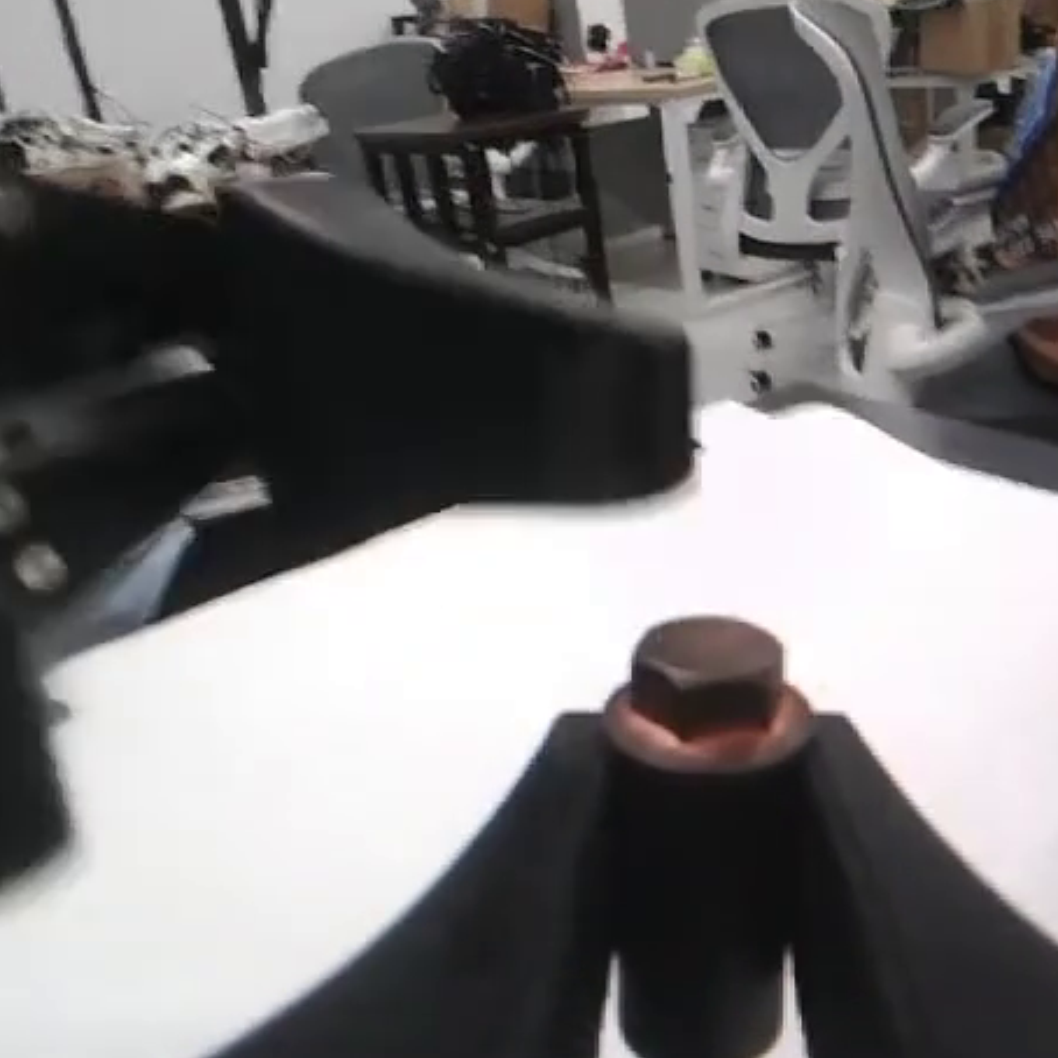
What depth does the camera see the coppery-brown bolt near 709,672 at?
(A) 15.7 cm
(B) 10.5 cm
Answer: B
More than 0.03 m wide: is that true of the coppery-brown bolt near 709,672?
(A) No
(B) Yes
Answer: A
